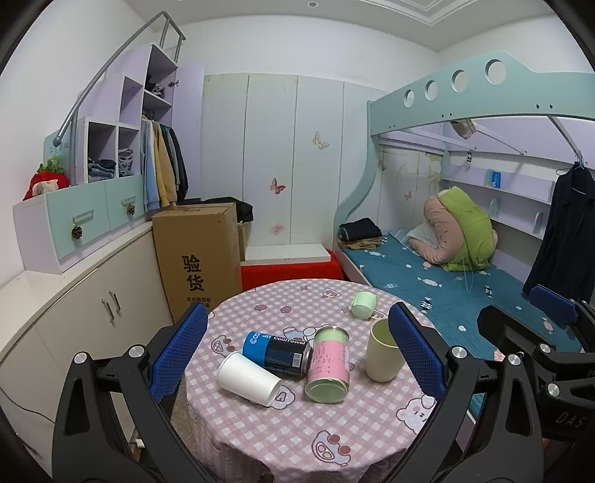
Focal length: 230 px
Has the spot at 261,89 got more than 2 metres of space between it and the camera? Format: JSON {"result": false}
Camera distance of the spot at 340,172, in m? Format: JSON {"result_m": 1.85}
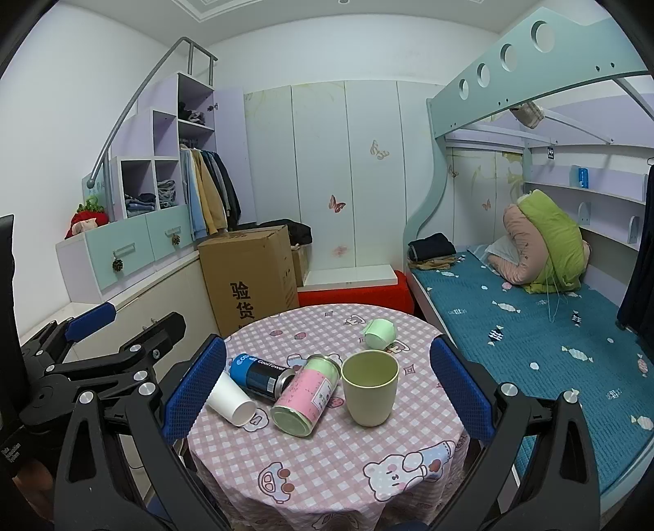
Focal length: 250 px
Has the spot at 498,359 got more than 0.4 metres of space between it and the camera? Format: JSON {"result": true}
Camera distance of the spot at 250,299, in m? Format: JSON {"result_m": 1.31}
